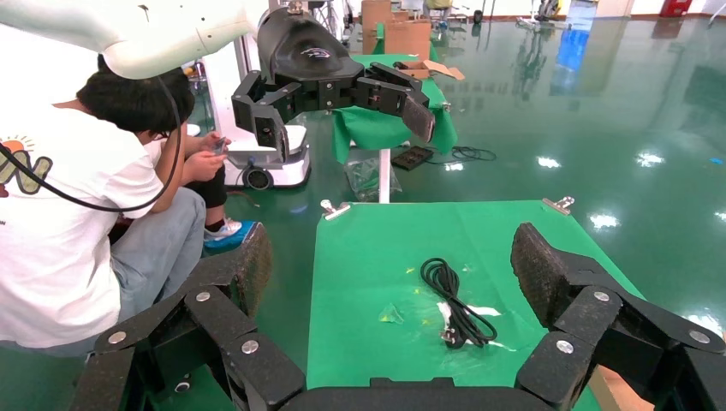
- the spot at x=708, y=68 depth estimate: 3.84 meters
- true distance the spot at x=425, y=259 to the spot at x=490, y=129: 2.37 meters
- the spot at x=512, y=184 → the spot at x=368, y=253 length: 1.73 meters
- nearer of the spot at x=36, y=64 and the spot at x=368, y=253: the spot at x=368, y=253
